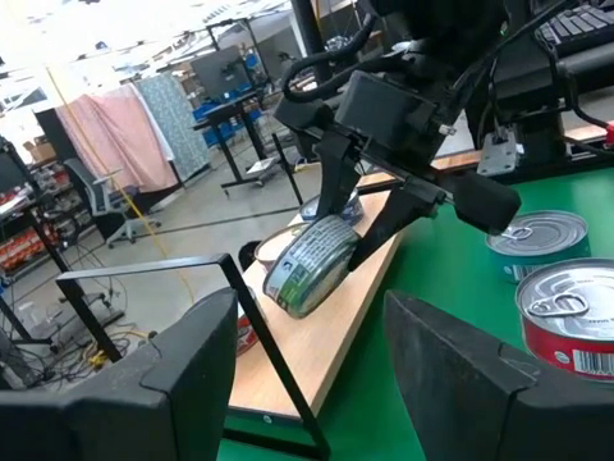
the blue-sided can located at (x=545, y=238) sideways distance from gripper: 24.1 cm to the right.
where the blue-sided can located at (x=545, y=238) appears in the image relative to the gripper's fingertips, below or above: Above.
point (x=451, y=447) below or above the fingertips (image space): Below.
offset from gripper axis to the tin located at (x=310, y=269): 1.4 cm to the right and 6.5 cm down.
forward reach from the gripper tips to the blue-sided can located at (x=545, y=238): 26.3 cm.
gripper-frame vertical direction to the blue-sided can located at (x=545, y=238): Down.
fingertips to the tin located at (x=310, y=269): 17.8 cm.
